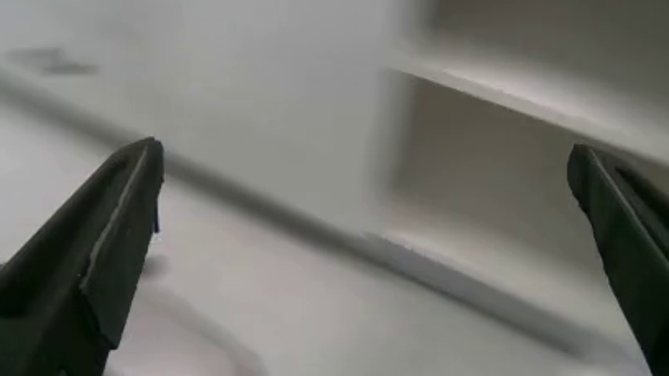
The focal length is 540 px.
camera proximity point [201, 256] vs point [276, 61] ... point [276, 61]
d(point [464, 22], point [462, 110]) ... 117 millimetres
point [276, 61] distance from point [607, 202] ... 608 millimetres
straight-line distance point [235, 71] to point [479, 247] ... 420 millimetres
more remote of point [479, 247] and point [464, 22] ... point [479, 247]
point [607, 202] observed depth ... 110 millimetres
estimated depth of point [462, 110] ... 641 millimetres
